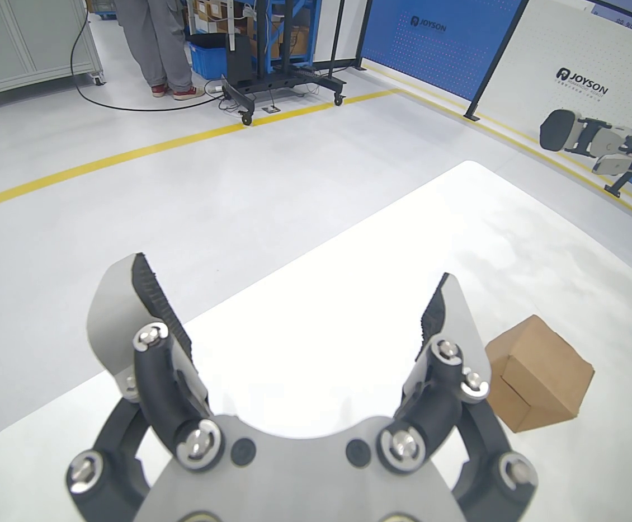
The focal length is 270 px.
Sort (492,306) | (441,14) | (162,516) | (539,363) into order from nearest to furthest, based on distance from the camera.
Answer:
(162,516) → (539,363) → (492,306) → (441,14)

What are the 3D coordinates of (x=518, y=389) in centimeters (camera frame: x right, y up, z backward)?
(21.1, -13.4, -27.4)

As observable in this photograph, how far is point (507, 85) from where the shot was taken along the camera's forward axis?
241.9cm

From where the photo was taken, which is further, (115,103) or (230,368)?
(115,103)

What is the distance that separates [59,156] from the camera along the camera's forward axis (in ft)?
4.63

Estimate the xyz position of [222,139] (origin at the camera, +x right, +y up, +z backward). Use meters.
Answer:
(-0.629, 0.816, -1.763)

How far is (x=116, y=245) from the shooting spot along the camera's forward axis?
3.565ft

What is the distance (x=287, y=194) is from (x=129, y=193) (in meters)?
0.81

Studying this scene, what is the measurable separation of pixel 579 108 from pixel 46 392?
3.68 metres

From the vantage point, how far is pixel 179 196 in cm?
134.0

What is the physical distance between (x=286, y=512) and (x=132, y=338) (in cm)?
6.0

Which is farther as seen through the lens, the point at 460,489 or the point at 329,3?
the point at 329,3

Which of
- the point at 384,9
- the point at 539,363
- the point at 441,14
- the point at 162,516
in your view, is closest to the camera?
the point at 162,516

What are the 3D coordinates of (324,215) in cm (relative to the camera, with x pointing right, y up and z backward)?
(4.2, 23.9, -140.8)

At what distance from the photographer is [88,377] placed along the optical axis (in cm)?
75.8

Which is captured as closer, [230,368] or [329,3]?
[230,368]

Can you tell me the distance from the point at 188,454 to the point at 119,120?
240.2cm

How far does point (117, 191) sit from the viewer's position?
1295 millimetres

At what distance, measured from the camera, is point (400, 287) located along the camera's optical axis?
0.40 meters

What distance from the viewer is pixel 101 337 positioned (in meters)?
0.07

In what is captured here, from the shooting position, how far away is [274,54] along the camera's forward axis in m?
2.45

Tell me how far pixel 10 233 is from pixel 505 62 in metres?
3.72

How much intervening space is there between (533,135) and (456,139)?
80.1 centimetres
